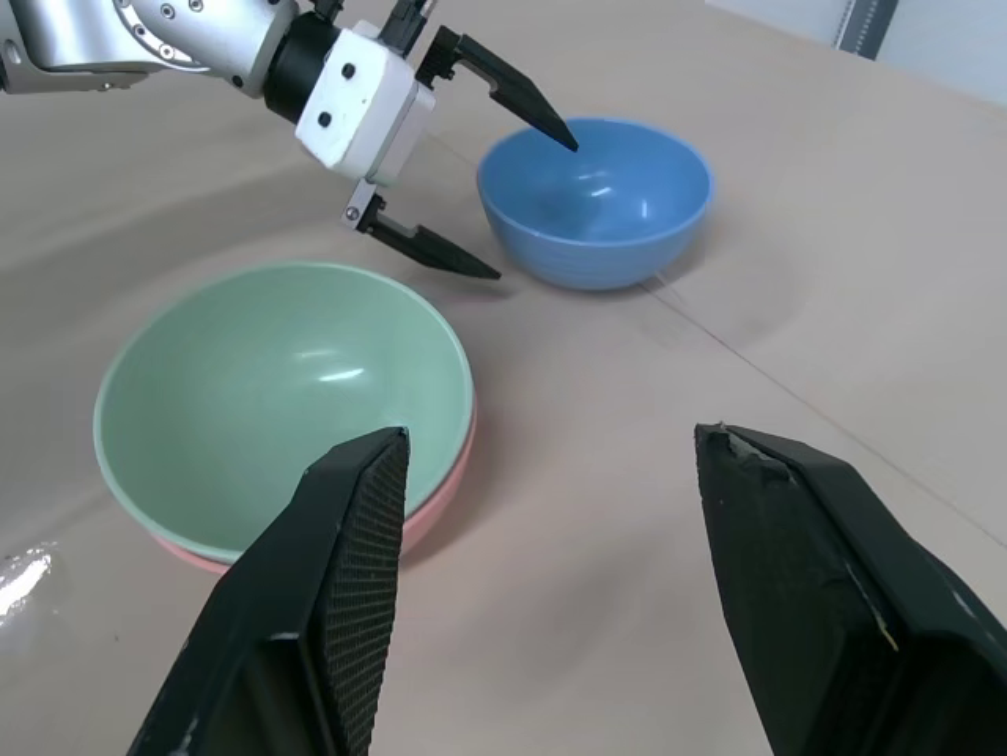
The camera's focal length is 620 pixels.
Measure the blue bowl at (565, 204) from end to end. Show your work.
Physical size ≈ 12.5 cm
Endpoints: (483, 204), (708, 204)
Size in the image = 708 − 483 = 225 px
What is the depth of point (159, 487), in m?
0.220
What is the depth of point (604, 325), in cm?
35.0
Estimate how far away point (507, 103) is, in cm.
31.1
